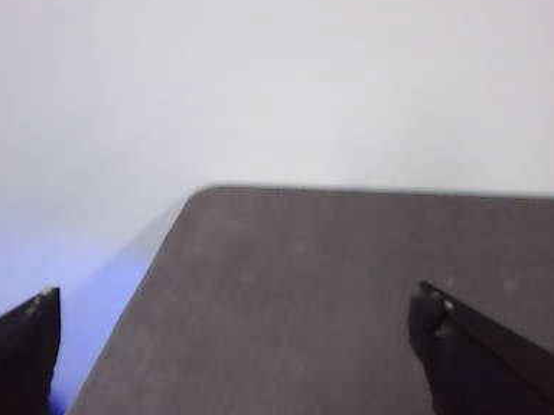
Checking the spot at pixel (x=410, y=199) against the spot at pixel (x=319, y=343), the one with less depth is the spot at pixel (x=319, y=343).
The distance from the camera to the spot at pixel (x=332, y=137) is 937 millimetres.
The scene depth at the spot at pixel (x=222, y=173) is 999 millimetres.
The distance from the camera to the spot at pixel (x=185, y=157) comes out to 993 millimetres.
